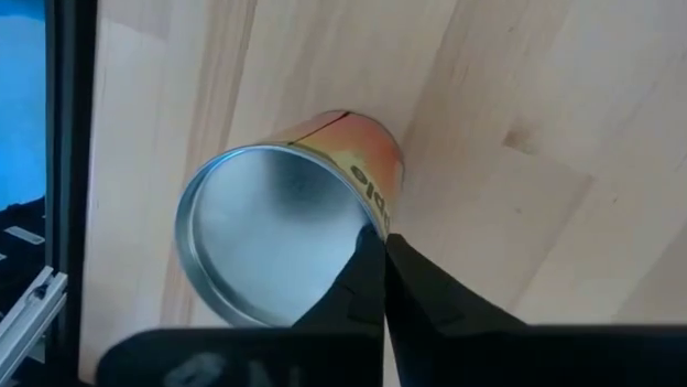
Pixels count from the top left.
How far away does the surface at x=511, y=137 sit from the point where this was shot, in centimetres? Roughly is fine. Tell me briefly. From where the picture was taken, the surface at x=511, y=137 is about 17 centimetres away.
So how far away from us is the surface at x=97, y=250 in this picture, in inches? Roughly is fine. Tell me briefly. In this image, the depth of the surface at x=97, y=250 is roughly 10 inches.
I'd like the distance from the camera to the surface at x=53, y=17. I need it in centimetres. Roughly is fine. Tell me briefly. The estimated depth of the surface at x=53, y=17 from the camera is 19 centimetres.
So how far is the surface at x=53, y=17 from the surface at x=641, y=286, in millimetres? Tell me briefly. The distance of the surface at x=53, y=17 from the surface at x=641, y=286 is about 345 millimetres.
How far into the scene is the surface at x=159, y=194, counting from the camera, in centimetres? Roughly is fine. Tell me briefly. Along the camera's viewing axis, the surface at x=159, y=194 is 22 centimetres out.
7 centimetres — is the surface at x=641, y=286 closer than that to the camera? no
